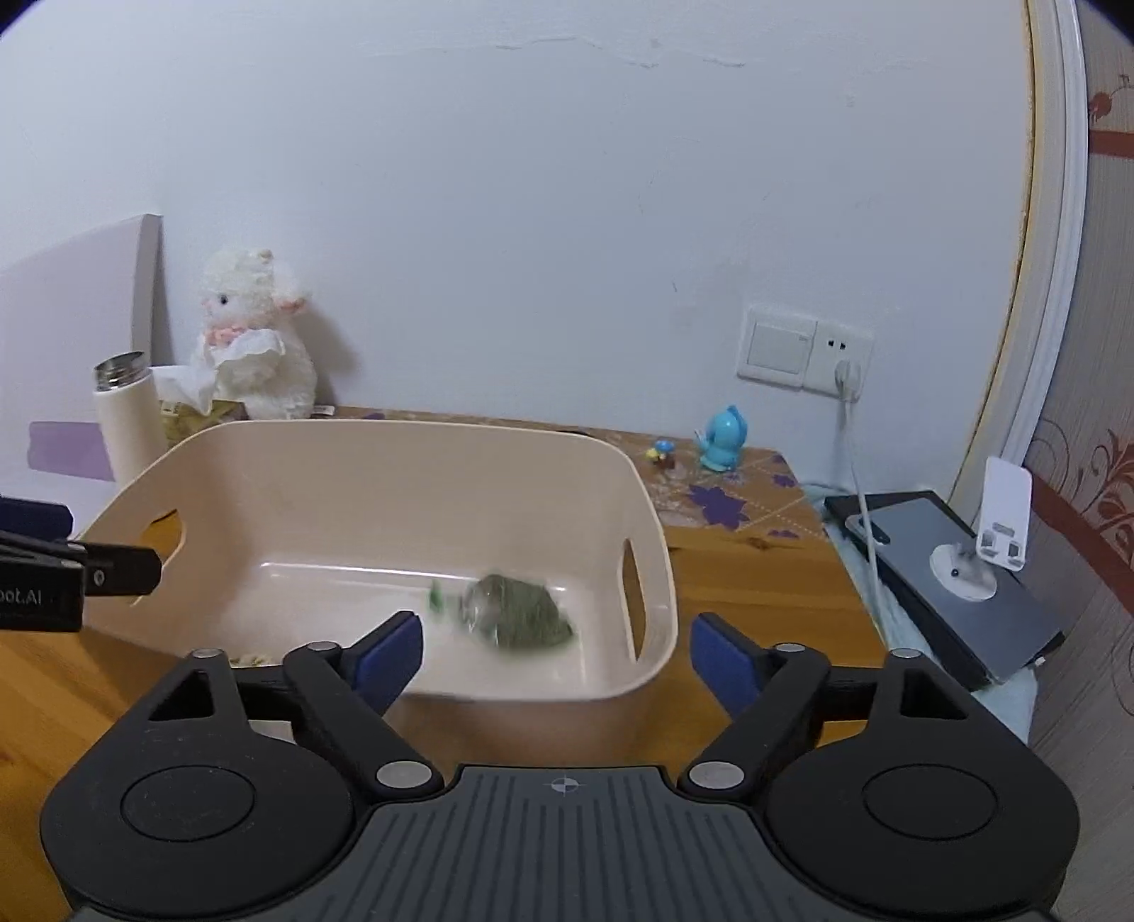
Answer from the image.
* **blue figurine (x, y):** [721, 439]
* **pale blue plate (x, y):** not in view
* **the stand distance from lens:** 465 millimetres
